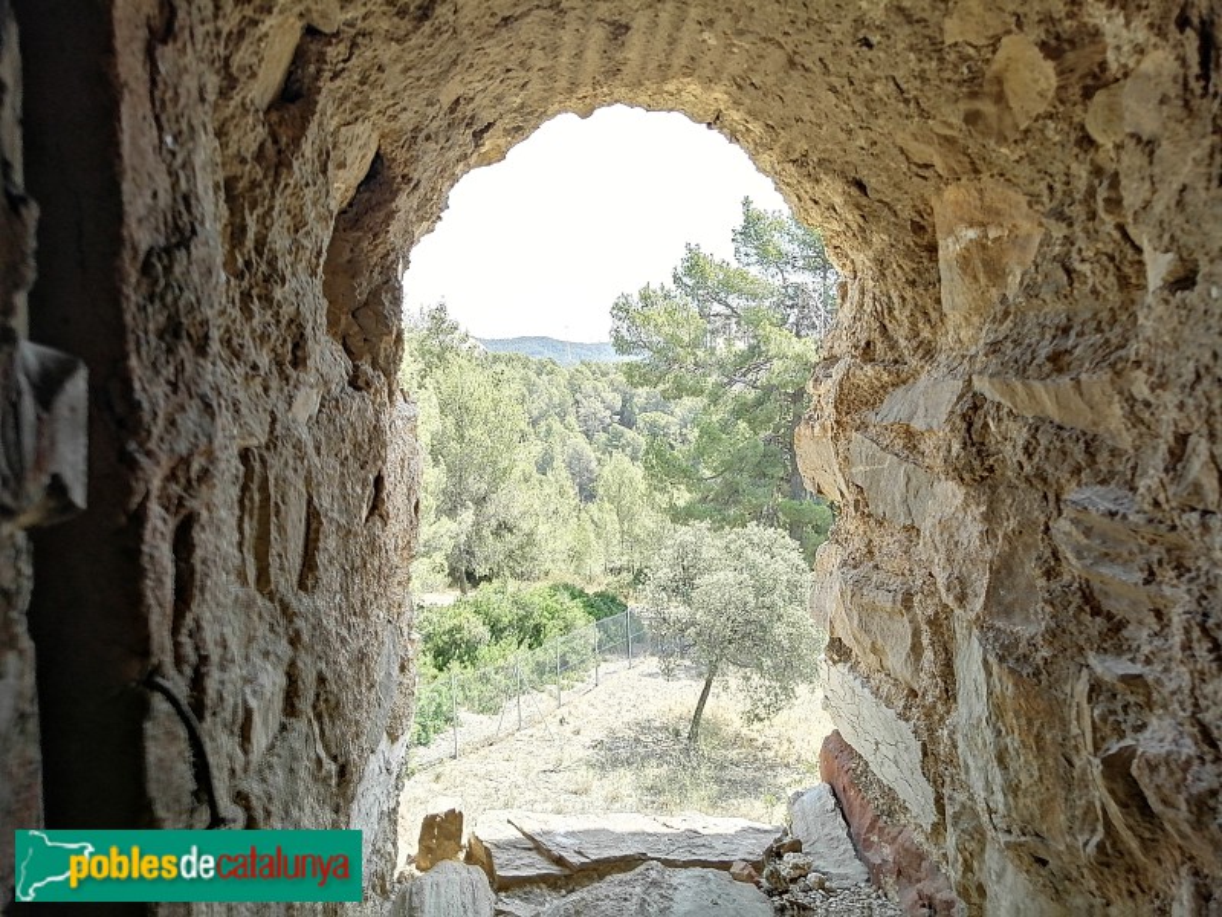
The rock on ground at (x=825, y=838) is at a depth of 174.5 cm.
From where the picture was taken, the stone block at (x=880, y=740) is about 153.8 cm away.
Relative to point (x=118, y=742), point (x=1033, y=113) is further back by 23.0 cm.
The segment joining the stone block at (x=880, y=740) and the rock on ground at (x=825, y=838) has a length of 30.8 cm.
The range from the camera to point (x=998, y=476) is 121.4 cm.
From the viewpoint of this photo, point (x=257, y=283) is 108.2 cm away.
